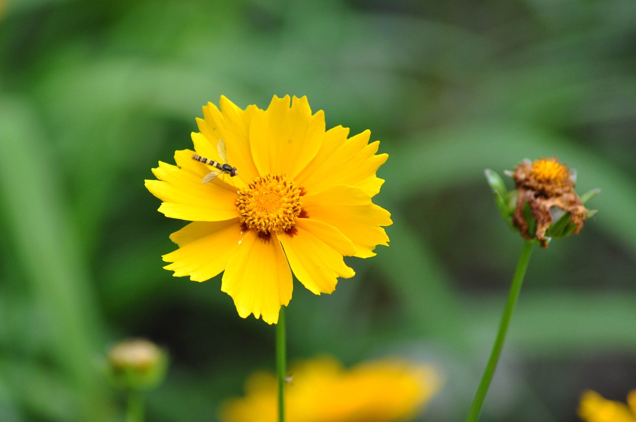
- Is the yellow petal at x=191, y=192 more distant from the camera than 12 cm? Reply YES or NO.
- YES
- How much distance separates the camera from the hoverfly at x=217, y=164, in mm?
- 198 mm
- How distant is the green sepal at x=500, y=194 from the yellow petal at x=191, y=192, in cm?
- 6.7 cm
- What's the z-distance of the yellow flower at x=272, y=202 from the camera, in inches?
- 7.9 in
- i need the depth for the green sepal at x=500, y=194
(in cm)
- 19.3 cm
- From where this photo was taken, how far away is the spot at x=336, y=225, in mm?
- 199 mm
